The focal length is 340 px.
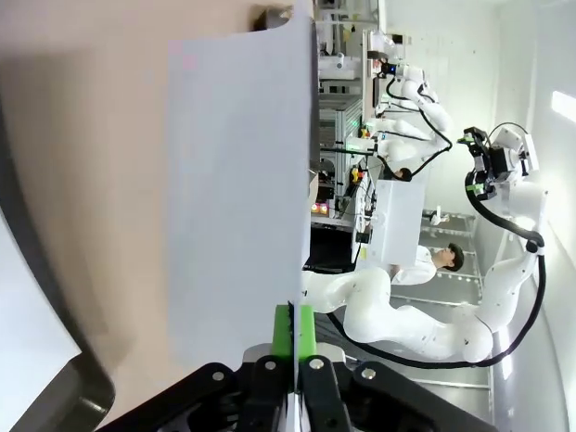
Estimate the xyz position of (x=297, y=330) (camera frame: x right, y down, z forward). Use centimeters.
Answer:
(0.3, 4.1, 11.6)

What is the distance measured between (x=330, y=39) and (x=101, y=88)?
4257 millimetres

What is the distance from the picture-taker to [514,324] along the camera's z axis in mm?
3048

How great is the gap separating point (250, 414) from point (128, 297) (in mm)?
287

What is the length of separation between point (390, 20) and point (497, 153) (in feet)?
15.228

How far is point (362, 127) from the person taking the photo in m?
2.618

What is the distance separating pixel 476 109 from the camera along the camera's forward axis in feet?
14.578

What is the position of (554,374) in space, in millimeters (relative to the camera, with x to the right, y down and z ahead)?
(2255, 1324, 1935)

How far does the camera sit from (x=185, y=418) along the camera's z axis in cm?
8.0

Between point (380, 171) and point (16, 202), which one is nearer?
point (16, 202)

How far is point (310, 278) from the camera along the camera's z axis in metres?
0.907

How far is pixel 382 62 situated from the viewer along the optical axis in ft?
6.833

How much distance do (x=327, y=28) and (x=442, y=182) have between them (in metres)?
2.809

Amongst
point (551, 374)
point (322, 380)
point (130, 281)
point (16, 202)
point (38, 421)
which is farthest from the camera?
point (551, 374)

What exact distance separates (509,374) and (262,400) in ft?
12.628

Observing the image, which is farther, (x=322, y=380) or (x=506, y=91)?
(x=506, y=91)

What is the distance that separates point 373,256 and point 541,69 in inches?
120.33

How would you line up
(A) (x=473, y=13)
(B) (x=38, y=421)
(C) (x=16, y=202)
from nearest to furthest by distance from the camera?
(C) (x=16, y=202) → (B) (x=38, y=421) → (A) (x=473, y=13)

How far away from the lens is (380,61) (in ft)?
6.762

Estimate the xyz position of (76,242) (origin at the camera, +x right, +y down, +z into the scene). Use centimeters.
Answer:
(-18.2, 2.2, 24.8)

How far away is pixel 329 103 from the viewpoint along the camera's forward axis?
2350 mm

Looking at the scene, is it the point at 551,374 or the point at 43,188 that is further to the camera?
the point at 551,374

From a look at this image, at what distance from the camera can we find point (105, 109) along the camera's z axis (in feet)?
0.847
